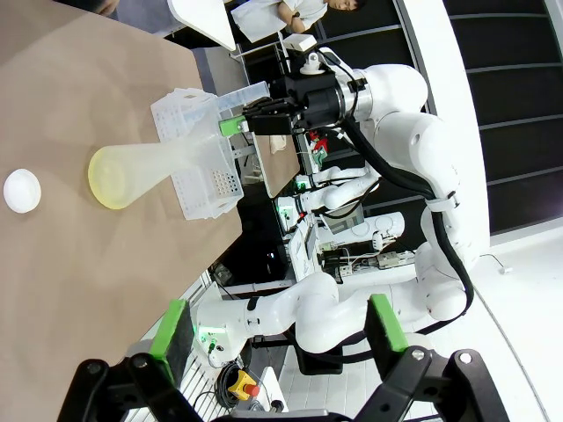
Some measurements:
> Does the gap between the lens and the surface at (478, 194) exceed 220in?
No
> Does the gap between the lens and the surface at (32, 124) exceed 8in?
Yes
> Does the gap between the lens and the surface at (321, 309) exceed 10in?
Yes
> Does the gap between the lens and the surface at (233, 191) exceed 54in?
No
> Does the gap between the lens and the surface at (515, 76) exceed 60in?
Yes
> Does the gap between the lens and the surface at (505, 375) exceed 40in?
Yes
